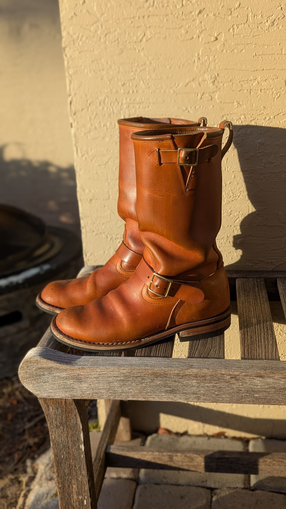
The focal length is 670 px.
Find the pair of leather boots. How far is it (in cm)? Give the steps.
Position in the image: (154, 246)
Endpoints: (118, 349), (203, 117)
Size in pixels = sqrt((203 - 118)**2 + (349 - 117)**2) = 247 px
Actual size ~ 39.1 cm
Distance from the camera = focal length * actual size / size in pixels = 670 * 39.1 / 247 = 106.1 cm
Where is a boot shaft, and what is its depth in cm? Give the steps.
Position in the image: (180, 198)
Endpoints: (177, 128), (183, 278)
Size in pixels = sqrt((183 - 177)**2 + (278 - 128)**2) = 150 px
Actual size ~ 22.9 cm
Distance from the camera = focal length * actual size / size in pixels = 670 * 22.9 / 150 = 102.3 cm
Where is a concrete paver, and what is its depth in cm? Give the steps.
Position in the image: (193, 475)
Endpoints: (141, 469), (247, 476)
Size in pixels = sqrt((247 - 141)**2 + (476 - 469)**2) = 106 px
Actual size ~ 23.0 cm
Distance from the camera = focal length * actual size / size in pixels = 670 * 23.0 / 106 = 145.4 cm
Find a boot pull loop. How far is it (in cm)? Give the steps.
Position in the image: (229, 137)
Endpoints: (222, 160), (227, 120)
Size in pixels = sqrt((227 - 222)**2 + (160 - 120)**2) = 40 px
Actual size ~ 6.5 cm
Distance from the camera = focal length * actual size / size in pixels = 670 * 6.5 / 40 = 108.9 cm
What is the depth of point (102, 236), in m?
1.411
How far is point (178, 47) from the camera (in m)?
1.241
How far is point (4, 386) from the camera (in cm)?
189.5
